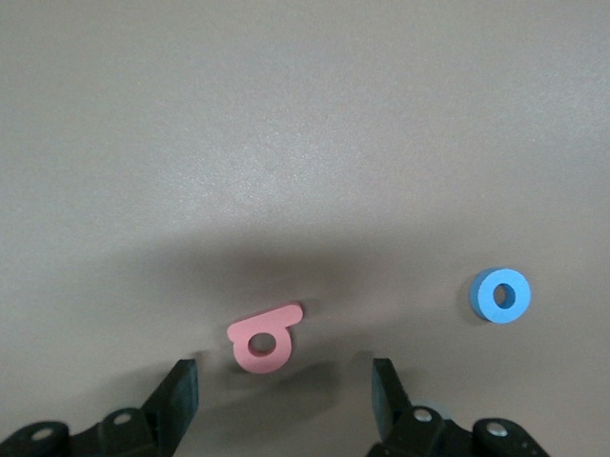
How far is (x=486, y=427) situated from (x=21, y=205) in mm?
188

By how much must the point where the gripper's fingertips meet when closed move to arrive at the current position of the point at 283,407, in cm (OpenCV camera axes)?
(-0.1, 1.7, 0.1)

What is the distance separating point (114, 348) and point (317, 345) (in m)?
0.088

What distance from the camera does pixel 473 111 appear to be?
16.6 centimetres

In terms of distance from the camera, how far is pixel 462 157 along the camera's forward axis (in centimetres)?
16.7

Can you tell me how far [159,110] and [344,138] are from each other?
8.0 cm

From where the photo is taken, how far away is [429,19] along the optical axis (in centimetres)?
16.2

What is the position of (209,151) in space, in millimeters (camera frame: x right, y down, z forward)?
(-42, -35, 157)

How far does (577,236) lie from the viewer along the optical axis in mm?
173

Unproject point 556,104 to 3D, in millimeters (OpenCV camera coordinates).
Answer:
(115, -59, 169)

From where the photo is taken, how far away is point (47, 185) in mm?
153

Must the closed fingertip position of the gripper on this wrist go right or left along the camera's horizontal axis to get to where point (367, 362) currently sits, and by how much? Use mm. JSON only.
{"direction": "right", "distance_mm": 37}

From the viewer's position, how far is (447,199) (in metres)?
0.167

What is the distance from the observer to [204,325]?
6.33 inches

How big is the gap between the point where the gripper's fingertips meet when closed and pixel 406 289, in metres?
0.066

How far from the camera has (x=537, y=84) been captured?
168 mm

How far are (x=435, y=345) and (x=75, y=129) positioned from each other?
0.183 meters

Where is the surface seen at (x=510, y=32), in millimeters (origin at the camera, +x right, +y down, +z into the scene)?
(92, -91, 166)

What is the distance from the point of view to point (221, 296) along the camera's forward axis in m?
0.161

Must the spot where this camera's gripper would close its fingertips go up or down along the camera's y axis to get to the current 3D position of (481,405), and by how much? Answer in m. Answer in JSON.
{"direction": "down", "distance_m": 0.019}

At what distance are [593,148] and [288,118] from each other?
0.143m

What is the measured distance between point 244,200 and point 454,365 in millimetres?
122
